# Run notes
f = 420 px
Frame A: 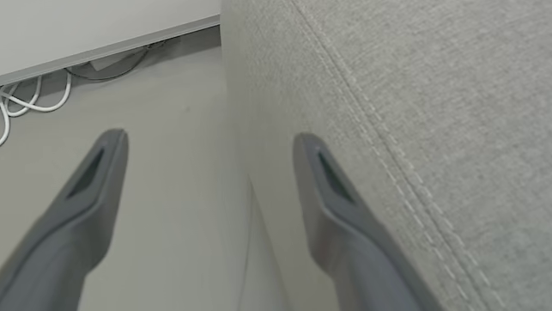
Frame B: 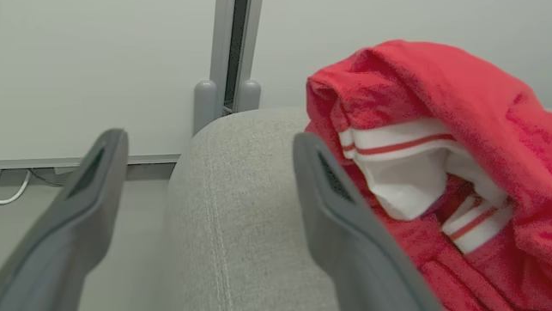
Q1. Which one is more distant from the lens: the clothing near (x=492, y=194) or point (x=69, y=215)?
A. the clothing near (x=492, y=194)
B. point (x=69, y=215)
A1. A. the clothing near (x=492, y=194)

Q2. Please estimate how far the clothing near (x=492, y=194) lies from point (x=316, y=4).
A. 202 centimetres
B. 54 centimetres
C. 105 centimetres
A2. B. 54 centimetres

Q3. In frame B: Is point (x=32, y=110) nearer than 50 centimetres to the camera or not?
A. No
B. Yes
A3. A. No

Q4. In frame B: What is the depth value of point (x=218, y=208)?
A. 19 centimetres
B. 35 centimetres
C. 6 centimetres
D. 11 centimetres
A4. B. 35 centimetres

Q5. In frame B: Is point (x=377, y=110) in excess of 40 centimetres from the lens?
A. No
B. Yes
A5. A. No

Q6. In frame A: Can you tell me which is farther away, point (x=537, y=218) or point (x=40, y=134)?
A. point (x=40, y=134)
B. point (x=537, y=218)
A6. A. point (x=40, y=134)

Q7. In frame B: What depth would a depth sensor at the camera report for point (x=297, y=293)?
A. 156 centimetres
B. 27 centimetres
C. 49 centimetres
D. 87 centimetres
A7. B. 27 centimetres

